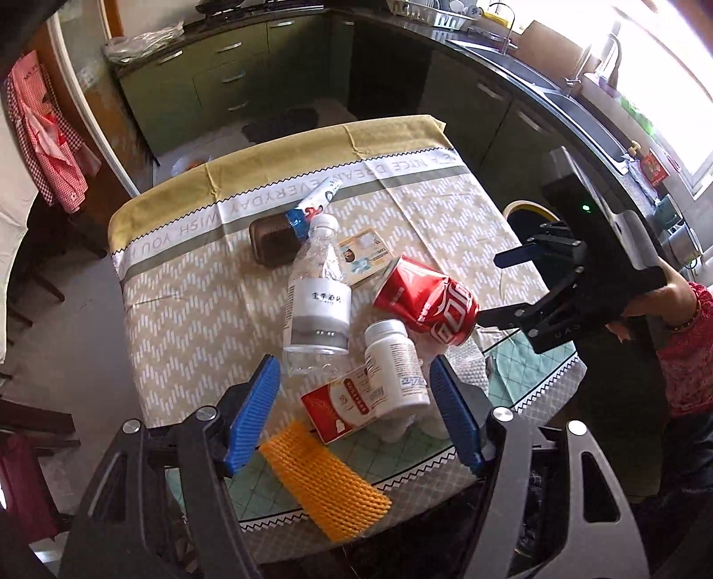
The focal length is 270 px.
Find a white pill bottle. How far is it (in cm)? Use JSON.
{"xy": [397, 381], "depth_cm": 20.7}
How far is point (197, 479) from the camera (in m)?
0.05
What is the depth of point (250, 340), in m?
0.29
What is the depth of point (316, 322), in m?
0.25
